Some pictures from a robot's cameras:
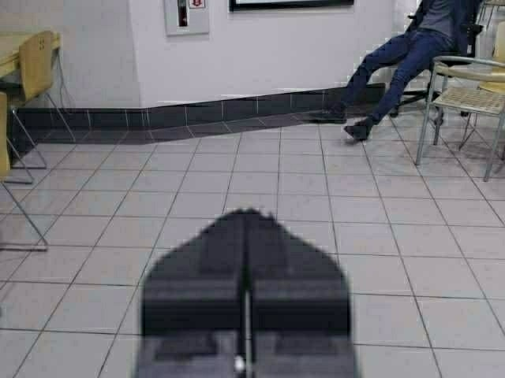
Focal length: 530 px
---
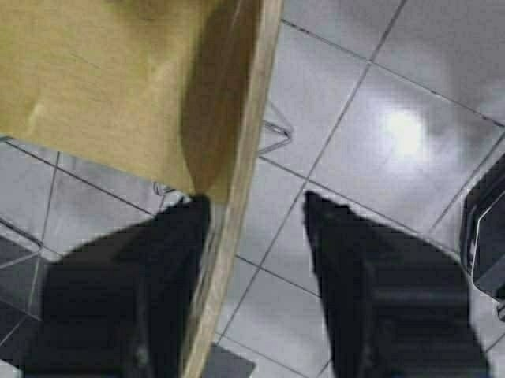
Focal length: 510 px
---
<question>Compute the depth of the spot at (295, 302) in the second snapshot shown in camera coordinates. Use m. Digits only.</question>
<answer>1.30</answer>
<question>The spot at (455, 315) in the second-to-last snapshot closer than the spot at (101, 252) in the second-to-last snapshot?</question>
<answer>Yes</answer>
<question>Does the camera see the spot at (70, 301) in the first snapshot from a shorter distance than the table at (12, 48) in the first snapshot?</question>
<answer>Yes</answer>
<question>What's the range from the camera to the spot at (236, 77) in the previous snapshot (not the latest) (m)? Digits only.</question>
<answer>3.46</answer>
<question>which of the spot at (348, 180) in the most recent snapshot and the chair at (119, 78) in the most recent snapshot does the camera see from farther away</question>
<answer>spot at (348, 180) in the most recent snapshot</answer>
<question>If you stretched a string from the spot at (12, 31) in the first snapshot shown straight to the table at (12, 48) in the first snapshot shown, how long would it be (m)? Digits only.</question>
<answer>0.38</answer>
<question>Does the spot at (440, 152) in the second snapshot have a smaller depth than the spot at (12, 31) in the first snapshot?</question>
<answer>Yes</answer>
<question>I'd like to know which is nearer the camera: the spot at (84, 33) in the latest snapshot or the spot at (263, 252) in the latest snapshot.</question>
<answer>spot at (84, 33) in the latest snapshot</answer>
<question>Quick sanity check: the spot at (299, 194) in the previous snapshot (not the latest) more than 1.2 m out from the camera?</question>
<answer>Yes</answer>
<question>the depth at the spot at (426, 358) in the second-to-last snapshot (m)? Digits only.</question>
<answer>1.72</answer>
